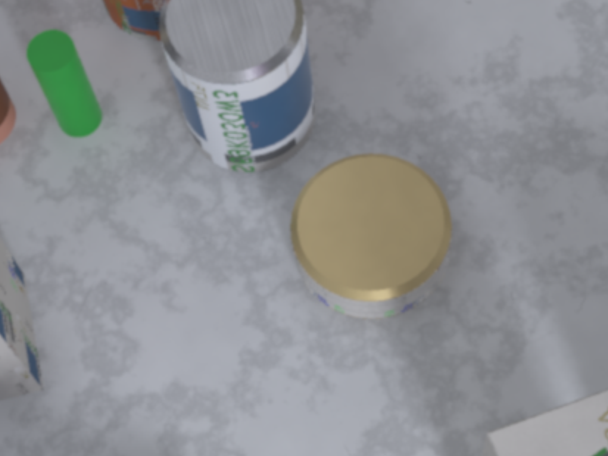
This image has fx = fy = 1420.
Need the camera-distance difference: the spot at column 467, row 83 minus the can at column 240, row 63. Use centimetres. roughly 11.2 cm
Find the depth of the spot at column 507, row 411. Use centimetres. roughly 73.8 cm
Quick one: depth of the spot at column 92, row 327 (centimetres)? roughly 77.2 cm
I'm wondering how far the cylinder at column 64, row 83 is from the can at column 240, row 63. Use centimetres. roughly 11.4 cm
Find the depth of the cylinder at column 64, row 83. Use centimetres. roughly 76.3 cm
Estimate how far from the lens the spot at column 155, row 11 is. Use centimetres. roughly 80.6 cm
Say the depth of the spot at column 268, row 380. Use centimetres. roughly 75.3 cm
